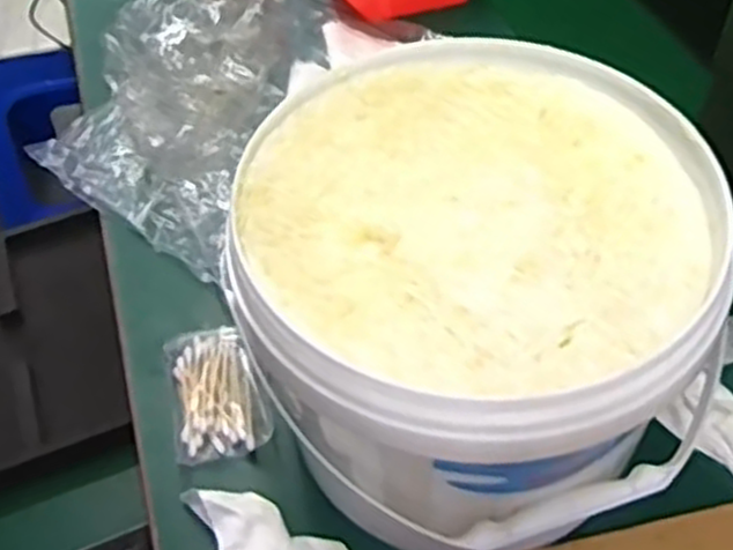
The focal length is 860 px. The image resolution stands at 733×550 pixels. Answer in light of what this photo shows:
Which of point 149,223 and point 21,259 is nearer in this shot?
point 149,223

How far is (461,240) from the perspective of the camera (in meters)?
0.397

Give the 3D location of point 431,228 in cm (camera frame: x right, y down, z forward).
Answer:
(3.0, -2.2, 40.5)

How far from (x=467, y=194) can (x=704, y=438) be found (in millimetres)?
226

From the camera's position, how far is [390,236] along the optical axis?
0.409 metres

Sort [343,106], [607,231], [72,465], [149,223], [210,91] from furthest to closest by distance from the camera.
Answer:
[72,465] → [210,91] → [149,223] → [343,106] → [607,231]

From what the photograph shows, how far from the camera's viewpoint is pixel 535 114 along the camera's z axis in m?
0.464

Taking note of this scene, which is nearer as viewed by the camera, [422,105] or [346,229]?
[346,229]

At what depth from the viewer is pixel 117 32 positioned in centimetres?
70.0

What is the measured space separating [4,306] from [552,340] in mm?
697

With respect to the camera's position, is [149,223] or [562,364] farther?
[149,223]

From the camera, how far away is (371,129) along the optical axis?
18.12 inches

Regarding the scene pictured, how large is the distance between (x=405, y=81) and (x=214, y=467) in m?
0.257

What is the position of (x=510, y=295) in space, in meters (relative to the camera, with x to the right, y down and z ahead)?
(0.063, 0.008, 0.385)

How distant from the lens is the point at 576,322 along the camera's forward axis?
379mm

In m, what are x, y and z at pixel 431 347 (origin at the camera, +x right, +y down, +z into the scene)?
(0.028, 0.031, 0.375)

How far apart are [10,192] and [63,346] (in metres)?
0.773

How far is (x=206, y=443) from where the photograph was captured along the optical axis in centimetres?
53.4

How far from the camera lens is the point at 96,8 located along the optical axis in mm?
874

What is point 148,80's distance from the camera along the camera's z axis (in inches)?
27.57

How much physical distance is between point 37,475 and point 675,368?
62.6cm

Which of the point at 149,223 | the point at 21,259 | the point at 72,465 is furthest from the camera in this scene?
the point at 21,259

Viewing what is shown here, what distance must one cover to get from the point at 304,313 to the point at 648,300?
0.496 ft
